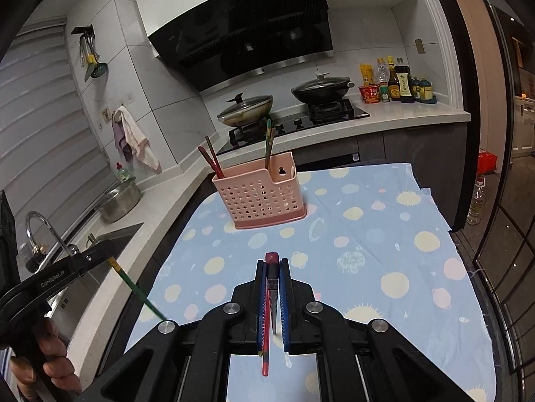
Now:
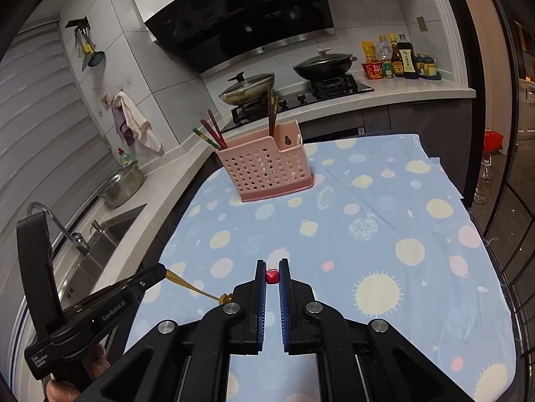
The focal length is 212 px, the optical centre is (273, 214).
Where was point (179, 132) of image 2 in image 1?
[177, 151]
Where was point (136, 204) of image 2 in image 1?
[133, 221]
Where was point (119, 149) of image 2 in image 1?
[117, 164]
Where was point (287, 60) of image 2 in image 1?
[286, 82]
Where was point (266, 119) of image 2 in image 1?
[263, 143]
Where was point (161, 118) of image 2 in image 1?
[160, 137]
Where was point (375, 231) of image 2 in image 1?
[362, 264]
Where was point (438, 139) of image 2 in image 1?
[431, 164]
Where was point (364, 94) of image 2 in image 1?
[359, 120]
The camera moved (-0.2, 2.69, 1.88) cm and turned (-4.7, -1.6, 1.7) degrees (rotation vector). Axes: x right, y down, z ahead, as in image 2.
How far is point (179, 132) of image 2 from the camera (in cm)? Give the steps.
Same point in image 1: (177, 151)
Lens distortion: too large to triangulate
Depth by eye ≈ 91.3 cm
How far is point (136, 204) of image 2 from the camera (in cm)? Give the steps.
Same point in image 1: (133, 221)
Lens distortion: too large to triangulate
Depth by eye ≈ 70.1 cm
